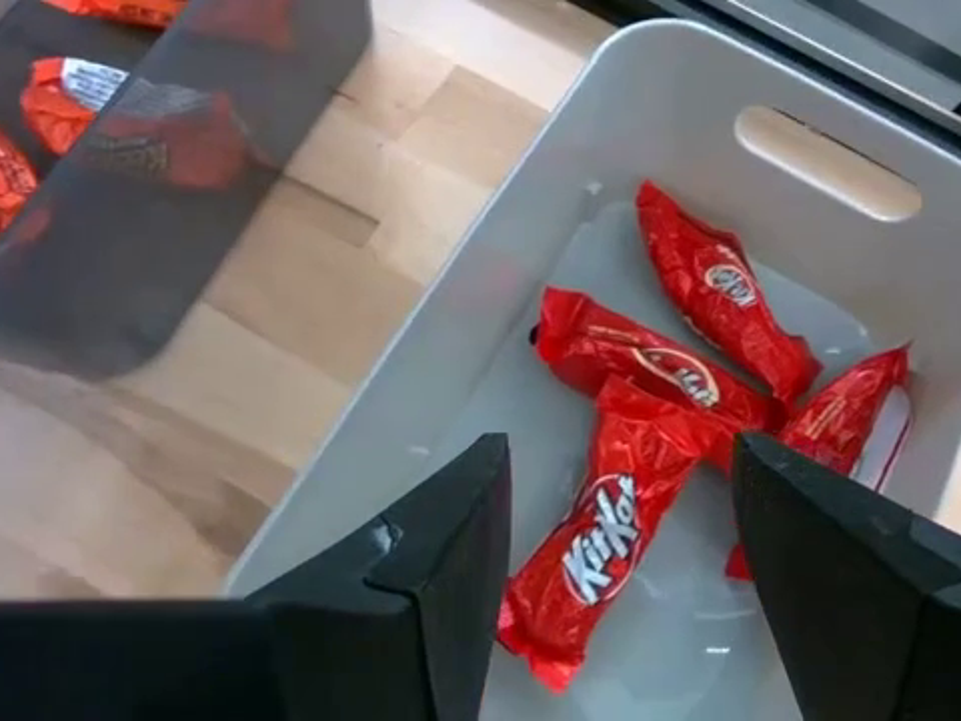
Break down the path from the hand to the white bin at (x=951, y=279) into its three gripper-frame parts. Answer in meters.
0.099 m to the right; 0.010 m up; 0.090 m forward

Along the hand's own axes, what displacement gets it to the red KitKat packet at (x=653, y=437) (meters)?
0.012 m to the right; 0.036 m down; 0.079 m forward

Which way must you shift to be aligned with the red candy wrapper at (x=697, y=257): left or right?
Right

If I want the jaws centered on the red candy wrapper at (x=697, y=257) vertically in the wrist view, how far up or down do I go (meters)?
0.010 m up

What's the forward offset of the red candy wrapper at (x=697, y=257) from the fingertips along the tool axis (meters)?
0.120 m

